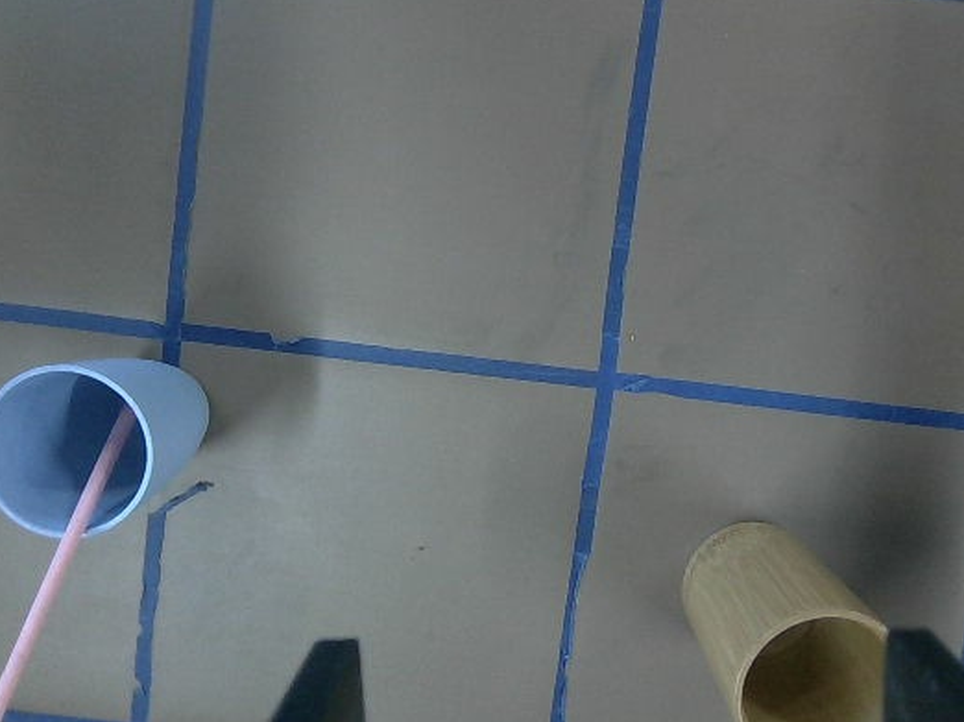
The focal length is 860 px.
What is the remaining forward travel for the fingers to reach the spot at (x=48, y=591) in centimeters?
Answer: 20.1 centimeters.
Is the spot at (x=48, y=591) found on the right side of the jaws from the camera's view?
Answer: No.
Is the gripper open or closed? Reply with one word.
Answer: Open
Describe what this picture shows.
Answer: A light blue cup with a thin pink stick in it and a hollow wooden-looking cylinder sit on a greyish-brown surface marked with lines of blue tape, with dark gripper fingers at the bottom edge.
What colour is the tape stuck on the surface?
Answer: Dark blue
How far off are the gripper fingertips from the cup at (x=91, y=447) in centimeters?
Answer: 39.2 centimeters.
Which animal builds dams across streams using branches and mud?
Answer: The beaver
